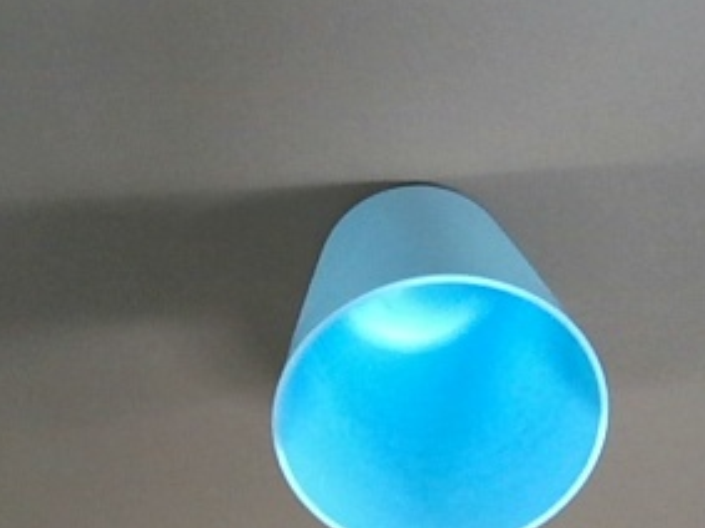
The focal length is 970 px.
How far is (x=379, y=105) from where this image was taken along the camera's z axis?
274 millimetres

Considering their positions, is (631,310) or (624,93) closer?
(624,93)

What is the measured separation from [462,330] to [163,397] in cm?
9.9

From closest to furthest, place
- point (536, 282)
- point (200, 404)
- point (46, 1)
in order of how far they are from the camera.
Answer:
point (536, 282) → point (46, 1) → point (200, 404)

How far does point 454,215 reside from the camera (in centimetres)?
25.7

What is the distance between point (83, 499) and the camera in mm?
334

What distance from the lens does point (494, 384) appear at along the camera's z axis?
0.901ft

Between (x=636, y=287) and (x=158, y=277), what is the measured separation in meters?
0.148

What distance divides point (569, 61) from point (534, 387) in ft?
0.300

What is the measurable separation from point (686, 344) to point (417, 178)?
10.6cm

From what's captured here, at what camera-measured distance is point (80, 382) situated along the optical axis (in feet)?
1.028

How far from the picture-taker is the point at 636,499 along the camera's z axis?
13.21 inches

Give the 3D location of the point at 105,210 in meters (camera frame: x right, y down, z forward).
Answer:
(-0.072, -0.016, 0.288)

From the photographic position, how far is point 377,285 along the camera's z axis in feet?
0.686

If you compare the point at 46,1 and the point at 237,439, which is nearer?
the point at 46,1

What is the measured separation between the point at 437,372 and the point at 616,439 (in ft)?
0.244

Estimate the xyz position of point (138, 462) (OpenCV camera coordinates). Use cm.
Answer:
(-7.2, 6.6, 32.7)

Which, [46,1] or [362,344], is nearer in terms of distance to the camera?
[46,1]

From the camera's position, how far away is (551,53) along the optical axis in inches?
10.51

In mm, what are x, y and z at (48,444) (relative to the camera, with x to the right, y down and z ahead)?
(-100, 60, 324)

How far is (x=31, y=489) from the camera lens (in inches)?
13.07

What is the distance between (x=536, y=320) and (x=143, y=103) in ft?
0.412

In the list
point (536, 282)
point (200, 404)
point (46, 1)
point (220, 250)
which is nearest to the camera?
point (536, 282)
